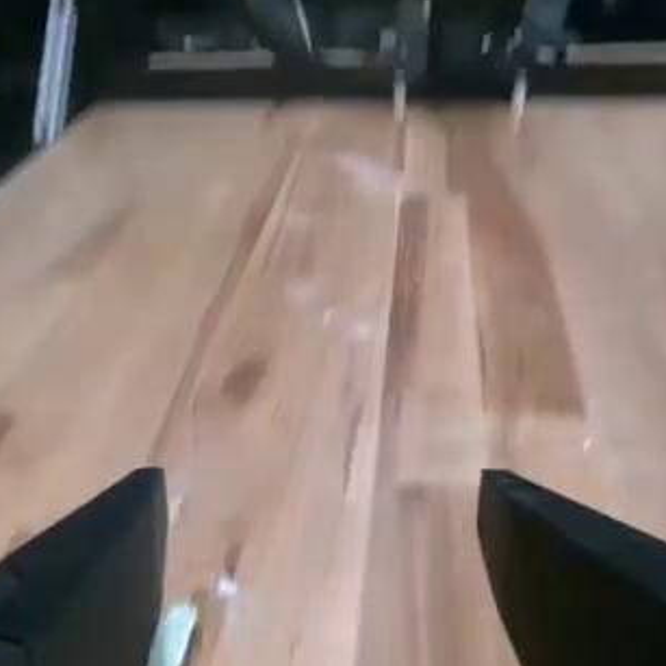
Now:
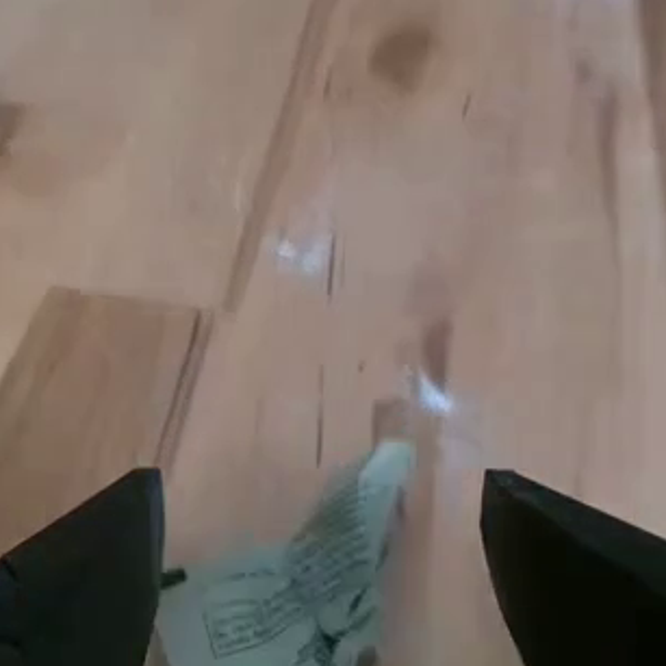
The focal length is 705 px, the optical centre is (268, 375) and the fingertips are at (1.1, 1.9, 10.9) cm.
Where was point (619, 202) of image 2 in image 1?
[351, 473]
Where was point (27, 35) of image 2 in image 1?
[17, 368]
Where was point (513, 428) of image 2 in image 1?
[266, 604]
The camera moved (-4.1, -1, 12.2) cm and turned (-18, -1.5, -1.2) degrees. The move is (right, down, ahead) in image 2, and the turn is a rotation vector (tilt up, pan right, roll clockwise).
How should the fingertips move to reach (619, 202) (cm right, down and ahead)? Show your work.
In image 1: (351, 473)
Lens distortion: small
Corrected for the turn = (351, 473) rotated by (18, 1.5, 1.2) degrees = (371, 252)
Disparity in x = 371 - 619 = -248 px
Pixels from centre = 371 - 268 = 103 px
Depth = (focal length · move right - pixels from centre · move ahead) / disparity = (705 · (-4.1) - 103 · 12.2) / (-248) = (-2890.5 - 1256.6) / (-248) = -4147.1 / (-248) = 16.7 cm
Right of the camera = (x - centre x) · depth / focal length = (619 - 268) · 16.7 / 705 = 8.3 cm
Down from the camera = (y - centre y) · depth / focal length = (202 - 375) · 16.7 / 705 = -4.1 cm
From the fingertips = (right, down, depth) - fingertips = (8.3, -4.1, 16.7) - (1.1, 1.9, 10.9) = (7.2, -6.0, 5.8) cm
Would the fingertips close on that exact spot? no
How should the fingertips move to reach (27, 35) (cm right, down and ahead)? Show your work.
In image 1: (17, 368)
Lens distortion: small
Corrected for the turn = (17, 368) rotated by (18, 1.5, 1.2) degrees = (27, 134)
Disparity in y = 134 - 35 = 99 px
Pixels from centre = 134 - 375 = -241 px
Depth = (focal length · move down - pixels from centre · move ahead) / disparity = (705 · (-1) - (-241) · 12.2) / 99 = (-705 - (-2940.2)) / 99 = 2235.2 / 99 = 22.6 cm
Right of the camera = (x - centre x) · depth / focal length = (27 - 268) · 22.6 / 705 = -7.7 cm
Down from the camera = (y - centre y) · depth / focal length = (35 - 375) · 22.6 / 705 = -10.9 cm
From the fingertips = (right, down, depth) - fingertips = (-7.7, -10.9, 22.6) - (1.1, 1.9, 10.9) = (-8.8, -12.8, 11.7) cm
Would the fingertips close on that exact spot? no
